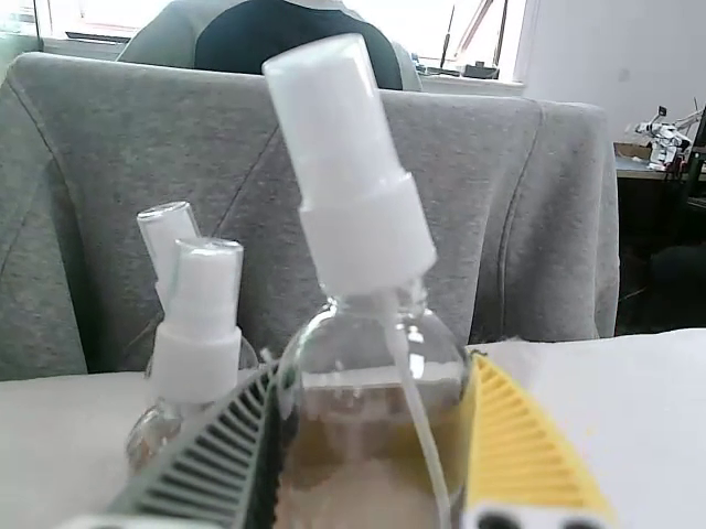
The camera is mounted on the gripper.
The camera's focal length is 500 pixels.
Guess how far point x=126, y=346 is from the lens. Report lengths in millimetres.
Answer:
roughly 373mm
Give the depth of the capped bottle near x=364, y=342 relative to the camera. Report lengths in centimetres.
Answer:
roughly 9.8cm
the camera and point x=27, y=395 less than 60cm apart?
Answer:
yes
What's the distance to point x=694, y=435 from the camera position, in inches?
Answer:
roughly 12.2in
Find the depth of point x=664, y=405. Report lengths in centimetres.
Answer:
roughly 34.0cm
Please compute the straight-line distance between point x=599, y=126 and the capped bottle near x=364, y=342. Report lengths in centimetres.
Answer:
roughly 40.3cm
